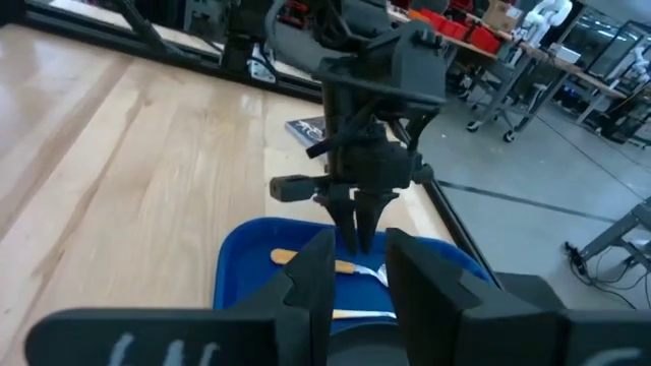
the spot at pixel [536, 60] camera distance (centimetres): 329.6
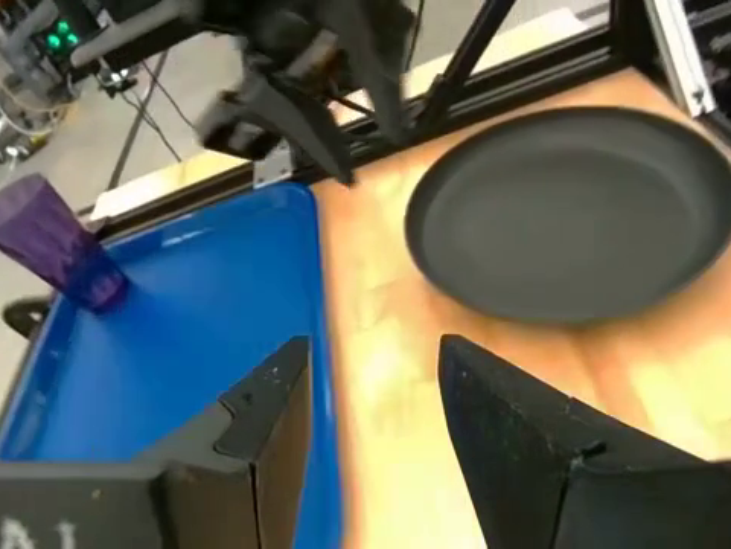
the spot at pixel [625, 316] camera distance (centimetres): 34.6
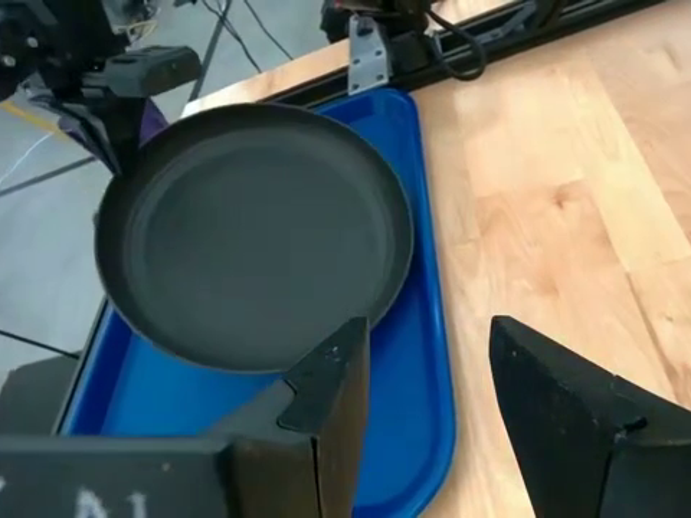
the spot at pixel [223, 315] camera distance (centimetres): 39.7
